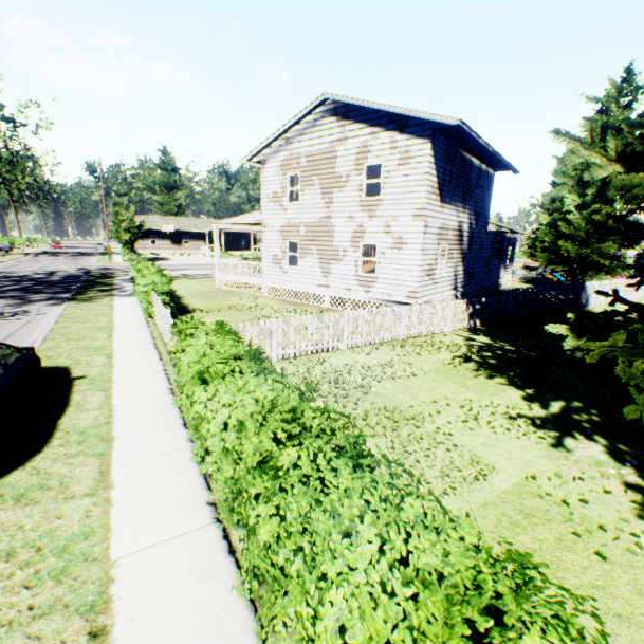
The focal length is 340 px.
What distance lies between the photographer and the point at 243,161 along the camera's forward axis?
19.7 meters

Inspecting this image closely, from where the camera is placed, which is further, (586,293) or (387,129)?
(586,293)

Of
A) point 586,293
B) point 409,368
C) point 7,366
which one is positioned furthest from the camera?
point 586,293

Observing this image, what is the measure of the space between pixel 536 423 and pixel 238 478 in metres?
6.27

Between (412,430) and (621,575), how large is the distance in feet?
10.5

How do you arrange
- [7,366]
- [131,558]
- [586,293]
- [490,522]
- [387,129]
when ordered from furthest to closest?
1. [586,293]
2. [387,129]
3. [7,366]
4. [490,522]
5. [131,558]

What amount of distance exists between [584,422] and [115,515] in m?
8.47

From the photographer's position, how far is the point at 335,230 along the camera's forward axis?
17.0m

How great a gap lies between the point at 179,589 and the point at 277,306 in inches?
600

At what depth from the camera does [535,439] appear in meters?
6.35

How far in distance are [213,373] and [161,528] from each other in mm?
1906

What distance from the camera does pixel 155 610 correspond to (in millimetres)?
3250

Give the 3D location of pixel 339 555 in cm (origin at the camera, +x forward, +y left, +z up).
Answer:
(195, -10, -132)

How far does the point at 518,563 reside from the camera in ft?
6.54

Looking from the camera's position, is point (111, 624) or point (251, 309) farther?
point (251, 309)

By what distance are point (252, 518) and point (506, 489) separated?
433 cm

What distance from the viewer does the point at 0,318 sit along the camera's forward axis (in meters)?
14.1

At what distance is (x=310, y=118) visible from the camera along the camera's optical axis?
1682 cm

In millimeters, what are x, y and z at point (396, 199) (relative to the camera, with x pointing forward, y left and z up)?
(14676, -3250, 5395)

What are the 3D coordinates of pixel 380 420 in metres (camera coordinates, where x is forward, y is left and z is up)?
(6.78, -1.17, -1.95)

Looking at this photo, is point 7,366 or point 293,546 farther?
point 7,366

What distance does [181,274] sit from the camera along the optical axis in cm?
3194

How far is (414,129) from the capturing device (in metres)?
13.7
